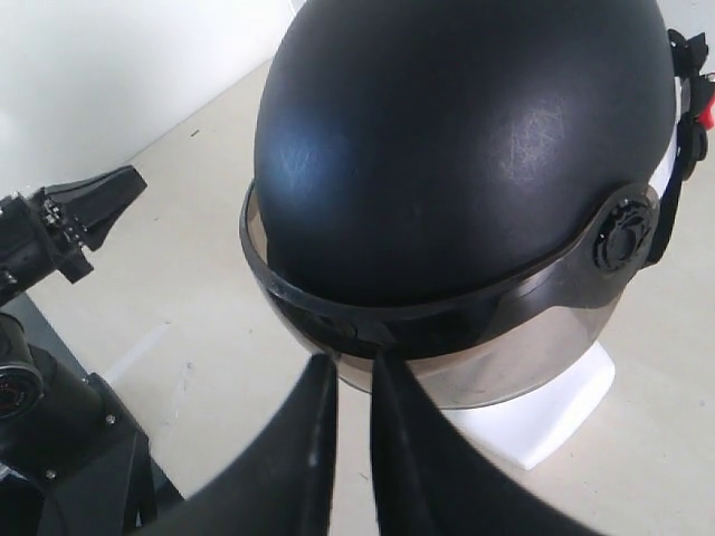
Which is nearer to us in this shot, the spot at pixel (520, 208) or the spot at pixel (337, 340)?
The spot at pixel (520, 208).
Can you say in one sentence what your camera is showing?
A large black helmet-like object with a clear lower part sits on a pale surface, with dark gripper parts reaching in from the left and bottom.
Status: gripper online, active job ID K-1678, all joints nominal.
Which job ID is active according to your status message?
Job ID K-1678
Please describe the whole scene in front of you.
A glossy black, rounded object that looks like a helmet rests on a light beige surface, with a white flat piece showing beneath it. Two dark prongs point up from the bottom edge, and black mechanical parts are visible on the left. A plain whitish area fills the upper left corner, and a bit of red shows at the right edge.
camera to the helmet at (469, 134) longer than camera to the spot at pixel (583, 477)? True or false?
False.
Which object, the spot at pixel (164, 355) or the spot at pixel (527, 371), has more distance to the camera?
The spot at pixel (164, 355).
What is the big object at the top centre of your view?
It looks like a black helmet with a rounded, glossy shell.
